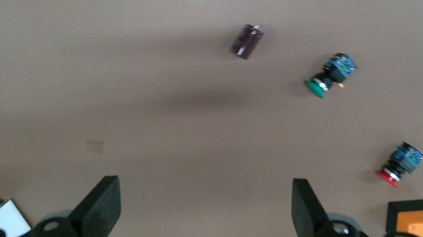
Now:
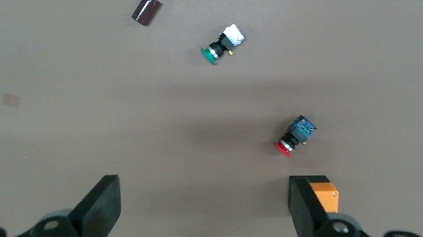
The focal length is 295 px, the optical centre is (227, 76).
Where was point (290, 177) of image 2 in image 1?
[389, 203]
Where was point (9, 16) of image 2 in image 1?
[89, 54]
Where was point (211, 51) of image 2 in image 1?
[321, 84]
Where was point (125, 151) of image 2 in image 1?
[221, 189]
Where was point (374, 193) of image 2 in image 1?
out of view
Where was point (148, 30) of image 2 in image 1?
[248, 63]
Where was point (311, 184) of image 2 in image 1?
[417, 212]
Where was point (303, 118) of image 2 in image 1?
[409, 146]
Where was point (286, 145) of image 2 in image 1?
[391, 174]
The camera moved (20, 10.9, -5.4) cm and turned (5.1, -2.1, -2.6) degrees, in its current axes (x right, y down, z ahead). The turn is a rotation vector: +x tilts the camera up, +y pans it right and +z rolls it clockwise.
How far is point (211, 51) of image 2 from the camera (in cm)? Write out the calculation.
Match in image 1: (321, 84)
Lens distortion: small
Corrected for the turn = (321, 84) rotated by (-5.1, 2.1, 2.6) degrees = (333, 115)
Disparity in x = 333 − 211 = 122 px
Pixels from centre = 333 − 227 = 106 px
Depth = (focal length × move right − pixels from centre × move ahead) ÷ disparity = (295 × 20 − 106 × (-5.4)) ÷ 122 = (5900 − (-572.4)) ÷ 122 = 6472.4 ÷ 122 = 53.1 cm
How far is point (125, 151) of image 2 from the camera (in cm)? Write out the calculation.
Match in image 1: (221, 189)
Lens distortion: small
Corrected for the turn = (221, 189) rotated by (-5.1, 2.1, 2.6) degrees = (226, 220)
Disparity in x = 226 − 125 = 101 px
Pixels from centre = 226 − 227 = -1 px
Depth = (focal length × move right − pixels from centre × move ahead) ÷ disparity = (295 × 20 − (-1) × (-5.4)) ÷ 101 = (5900 − 5.4) ÷ 101 = 5894.6 ÷ 101 = 58.4 cm
